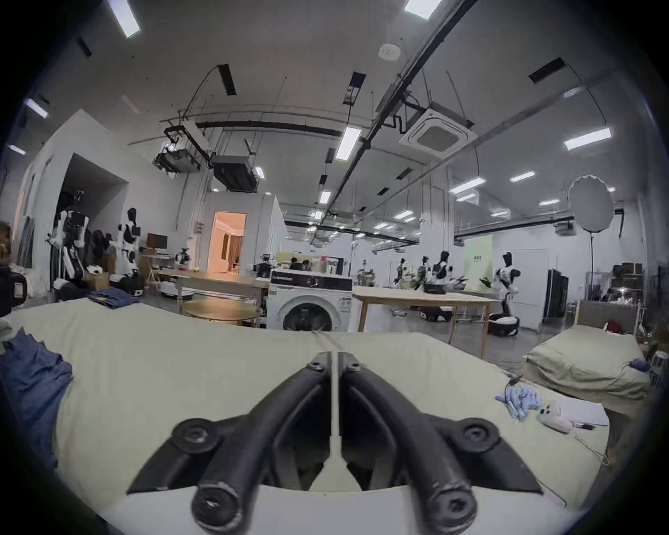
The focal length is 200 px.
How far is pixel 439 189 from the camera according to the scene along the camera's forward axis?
20.534ft

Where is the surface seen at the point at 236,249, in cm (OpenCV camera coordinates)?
(-348.5, -62.8, 646.2)

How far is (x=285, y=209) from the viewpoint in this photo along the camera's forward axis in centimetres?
878.2

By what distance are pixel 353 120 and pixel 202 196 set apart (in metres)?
5.009

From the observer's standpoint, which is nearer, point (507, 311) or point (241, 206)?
point (507, 311)

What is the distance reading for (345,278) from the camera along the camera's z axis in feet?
4.592

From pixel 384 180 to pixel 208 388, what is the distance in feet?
30.866

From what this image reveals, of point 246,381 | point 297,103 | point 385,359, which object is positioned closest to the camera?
point 246,381

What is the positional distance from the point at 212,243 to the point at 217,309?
17.459 feet

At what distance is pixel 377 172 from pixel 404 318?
628.0cm

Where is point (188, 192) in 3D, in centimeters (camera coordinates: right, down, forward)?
(-446.2, -228.7, 470.4)

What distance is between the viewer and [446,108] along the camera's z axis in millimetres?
2143

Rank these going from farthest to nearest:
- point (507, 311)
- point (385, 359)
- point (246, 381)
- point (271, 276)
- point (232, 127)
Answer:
point (232, 127)
point (507, 311)
point (271, 276)
point (385, 359)
point (246, 381)

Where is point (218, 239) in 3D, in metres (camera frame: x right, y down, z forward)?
(-4.132, -0.990, 6.244)

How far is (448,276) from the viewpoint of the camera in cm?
384.7

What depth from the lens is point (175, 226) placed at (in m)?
4.603

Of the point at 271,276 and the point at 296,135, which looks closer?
the point at 271,276

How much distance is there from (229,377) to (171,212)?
645.2cm

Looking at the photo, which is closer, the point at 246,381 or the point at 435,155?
the point at 246,381

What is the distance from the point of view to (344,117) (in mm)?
4095

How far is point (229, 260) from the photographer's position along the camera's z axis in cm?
646.5

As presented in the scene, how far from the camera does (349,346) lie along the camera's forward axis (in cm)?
77.4

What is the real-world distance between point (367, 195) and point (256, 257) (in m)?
6.347
